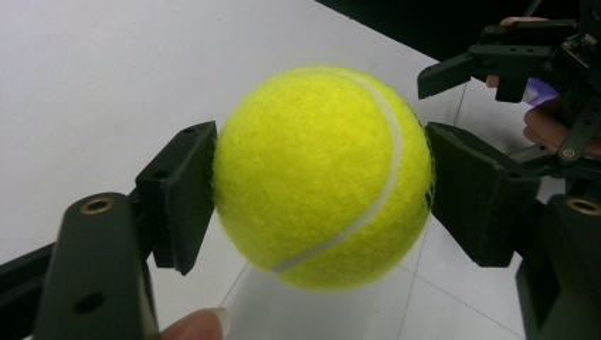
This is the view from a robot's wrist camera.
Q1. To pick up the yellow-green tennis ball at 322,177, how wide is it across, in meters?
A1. 0.065

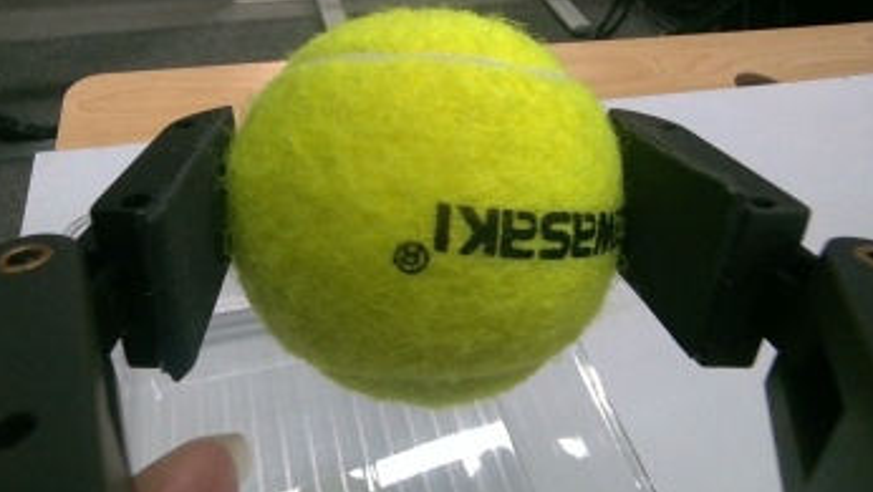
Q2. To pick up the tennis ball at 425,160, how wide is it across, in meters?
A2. 0.066

